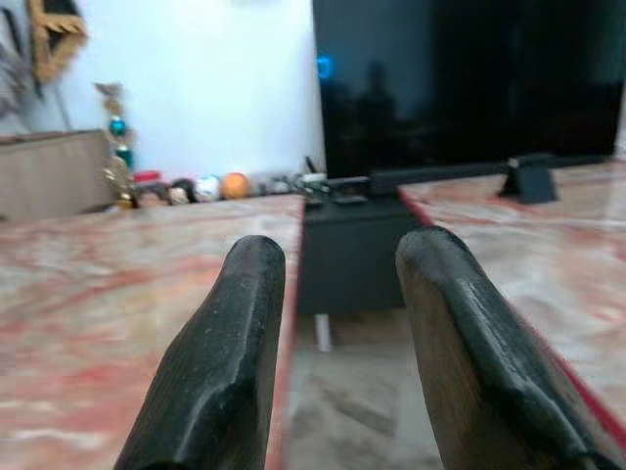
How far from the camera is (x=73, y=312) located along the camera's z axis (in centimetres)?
43.7

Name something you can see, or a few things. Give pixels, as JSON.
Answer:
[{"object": "large dark television", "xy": [469, 88]}]

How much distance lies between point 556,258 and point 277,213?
1.557 ft

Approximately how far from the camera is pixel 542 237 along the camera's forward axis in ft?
1.735

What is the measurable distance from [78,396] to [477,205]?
64.0cm

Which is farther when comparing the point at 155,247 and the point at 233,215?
the point at 233,215

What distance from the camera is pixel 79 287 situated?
1.637 ft

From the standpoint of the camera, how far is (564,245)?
498mm

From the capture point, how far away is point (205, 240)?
63.9cm

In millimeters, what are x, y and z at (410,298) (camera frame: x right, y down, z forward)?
(24, 17, 99)

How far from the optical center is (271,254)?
96 mm

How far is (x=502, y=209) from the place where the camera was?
661mm

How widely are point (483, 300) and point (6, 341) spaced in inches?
18.76

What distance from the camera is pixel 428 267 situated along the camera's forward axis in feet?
0.276

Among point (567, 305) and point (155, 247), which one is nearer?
point (567, 305)

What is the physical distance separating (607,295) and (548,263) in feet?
0.261

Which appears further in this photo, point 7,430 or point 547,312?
point 547,312

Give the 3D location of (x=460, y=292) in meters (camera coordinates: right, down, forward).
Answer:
(0.026, 0.011, 0.071)
